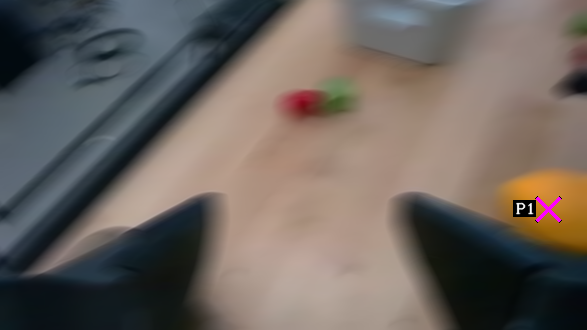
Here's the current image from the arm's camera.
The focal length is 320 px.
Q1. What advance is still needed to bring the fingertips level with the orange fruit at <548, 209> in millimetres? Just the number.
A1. 97

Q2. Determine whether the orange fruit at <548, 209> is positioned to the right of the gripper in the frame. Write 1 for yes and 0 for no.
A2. 1

